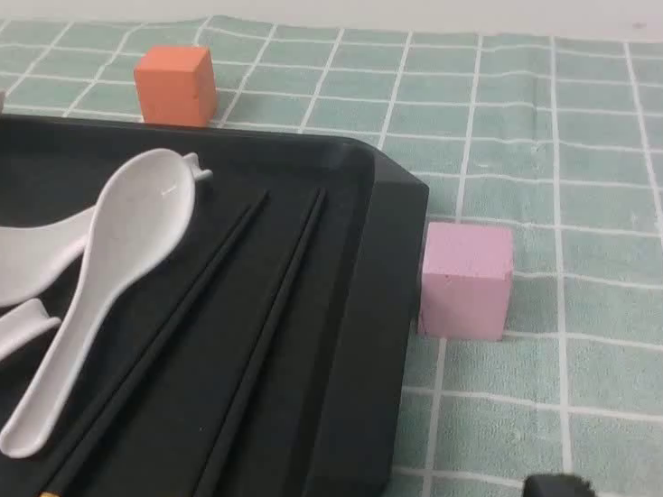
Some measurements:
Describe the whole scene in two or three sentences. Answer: A black tray on the left contains white spoons and a pair of dark, slender sticks that look like chopsticks. An orange block stands behind the tray and a pink block sits to its right. Everything rests on a pale green cloth with white grid lines, in front of a plain, light-coloured background.
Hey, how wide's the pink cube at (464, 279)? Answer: 3.4 cm
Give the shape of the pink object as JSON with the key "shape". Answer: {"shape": "cube"}
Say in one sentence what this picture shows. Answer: A black tray holding white spoons and dark chopsticks sits on a green cloth with a white grid pattern, with an orange block and a pink block nearby.
